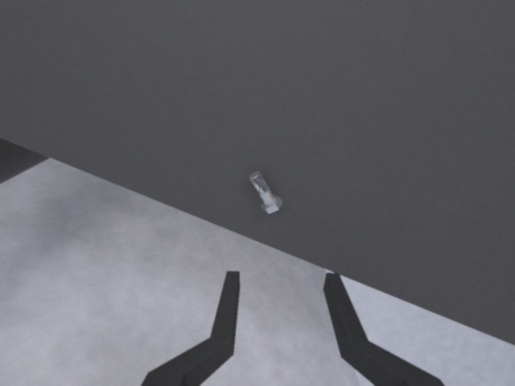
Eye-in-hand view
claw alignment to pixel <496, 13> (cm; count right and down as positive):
(10, -10)
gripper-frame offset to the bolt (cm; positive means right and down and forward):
(-1, -1, 7)
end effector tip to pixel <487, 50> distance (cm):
16
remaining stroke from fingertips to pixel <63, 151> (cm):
7
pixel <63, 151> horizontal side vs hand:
left
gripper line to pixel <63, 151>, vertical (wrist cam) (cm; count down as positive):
-3
